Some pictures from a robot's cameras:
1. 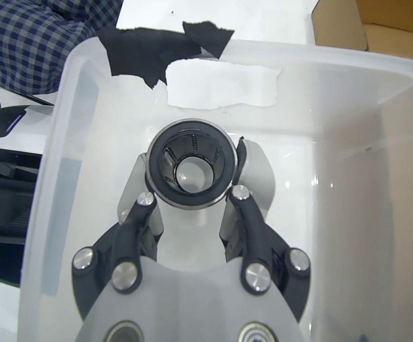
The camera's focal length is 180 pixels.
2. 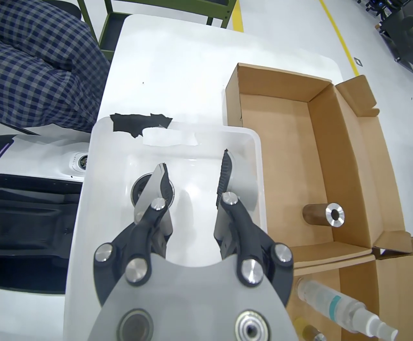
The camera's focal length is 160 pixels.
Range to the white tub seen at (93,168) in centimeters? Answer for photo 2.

roughly 15.8 centimeters

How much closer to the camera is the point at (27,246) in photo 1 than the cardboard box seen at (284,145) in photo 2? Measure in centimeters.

24.3 centimeters

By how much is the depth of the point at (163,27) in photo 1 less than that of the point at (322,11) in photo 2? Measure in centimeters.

160.1 centimeters

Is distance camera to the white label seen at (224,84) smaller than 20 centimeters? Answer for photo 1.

yes

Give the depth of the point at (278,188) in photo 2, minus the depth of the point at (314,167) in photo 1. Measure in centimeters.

11.7 centimeters

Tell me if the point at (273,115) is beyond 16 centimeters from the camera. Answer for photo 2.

yes

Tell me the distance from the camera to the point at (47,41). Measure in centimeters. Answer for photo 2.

roughly 35.8 centimeters

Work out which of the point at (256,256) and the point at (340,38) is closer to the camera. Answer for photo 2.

the point at (256,256)

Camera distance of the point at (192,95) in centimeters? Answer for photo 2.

roughly 31.1 centimeters

